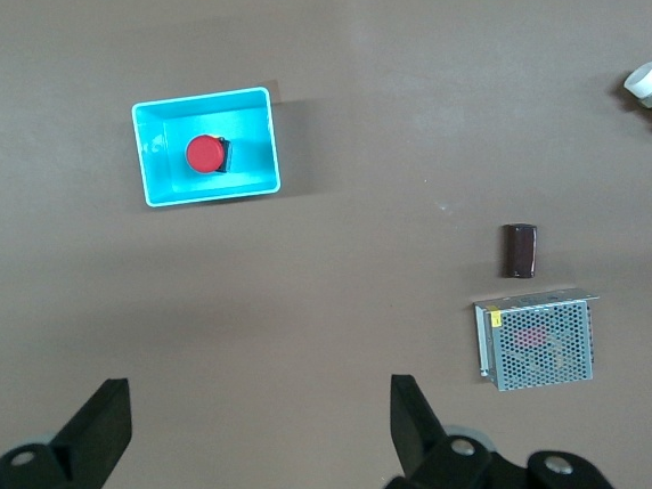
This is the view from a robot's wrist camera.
**Question:** In the gripper's own frame, where vertically is the teal bin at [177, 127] compared with the gripper's line of pointing (inches)?
**Answer:** 5.5 inches up

**Question:** In the eye-in-hand camera, how far vertically is the red button from the gripper's approach line (inches)?
**Answer:** 4.2 inches up

**Question:** What is the forward (approach-axis) distance from the jaw tips to the red button (inches)?
**Answer:** 11.6 inches

**Question:** Identify whether the teal bin is left or right of the gripper in the image.
**Answer:** left

